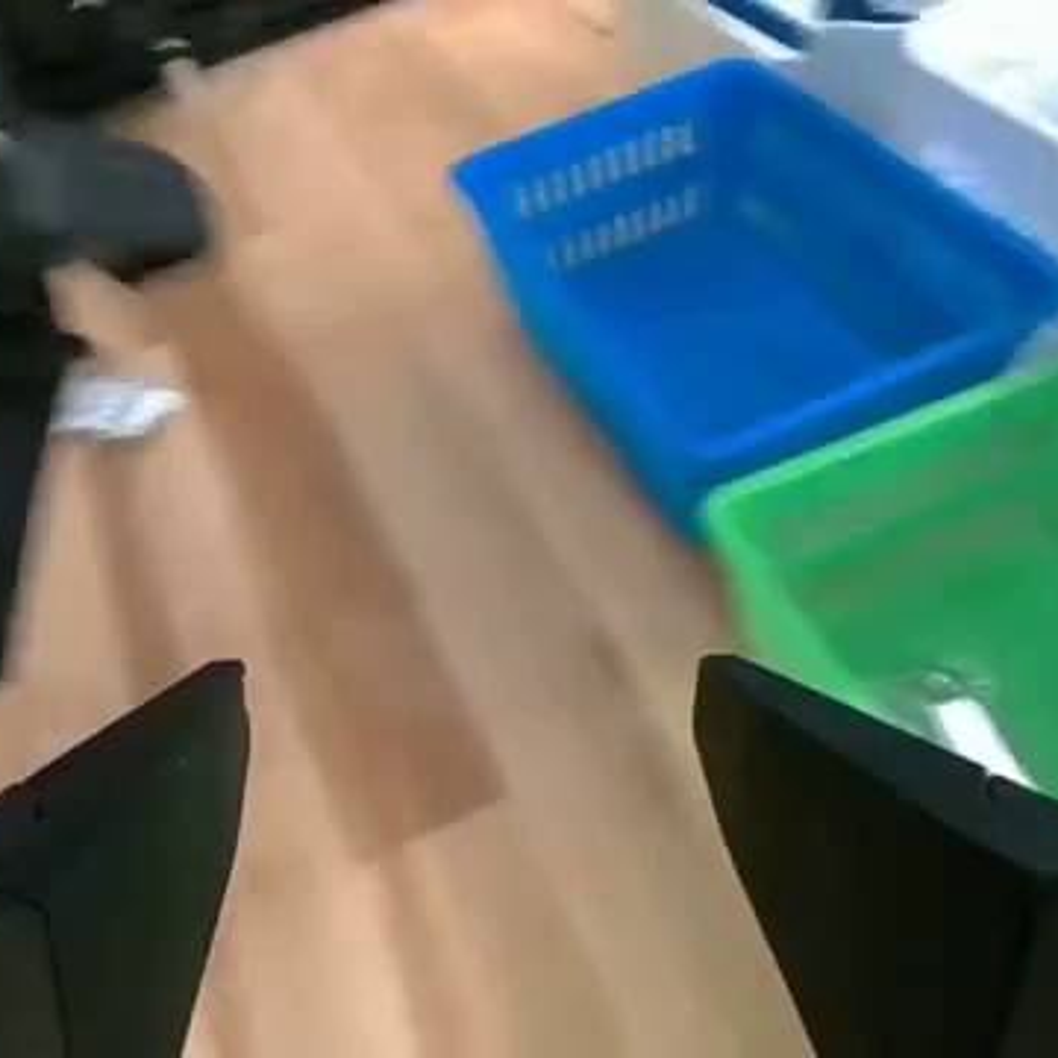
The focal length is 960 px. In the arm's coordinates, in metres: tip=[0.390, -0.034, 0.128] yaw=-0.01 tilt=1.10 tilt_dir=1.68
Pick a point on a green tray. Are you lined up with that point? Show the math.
Green tray: pixel (909, 589)
Going straight down, the gripper lands at: (591, 1012)
Error right in the picture ≈ 0.096 m
Error up in the picture ≈ 0.096 m
Picture right, in the arm's axes = (cos(yaw), sin(yaw)) = (cos(-0.01), sin(-0.01)) = (1.000, -0.010)
Picture up, in the arm's axes = (-sin(yaw), cos(yaw)) = (0.010, 1.000)
Move = error right × picture right + error up × picture up = 0.096 × (1.000, -0.010) + 0.096 × (0.010, 1.000) = (0.097, 0.095) m
New position = tip + move = (0.390, -0.034) + (0.097, 0.095) = (0.487, 0.061) m
Distance to move = √(0.097² + 0.095²) = 0.136 m
Lined up (within 0.02 m)? 0.136 ≥ 0.02, so no
